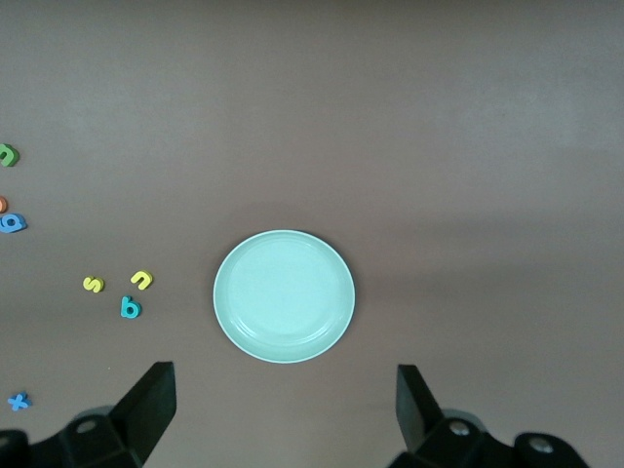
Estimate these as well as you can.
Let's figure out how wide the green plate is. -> My estimate is 199 mm.
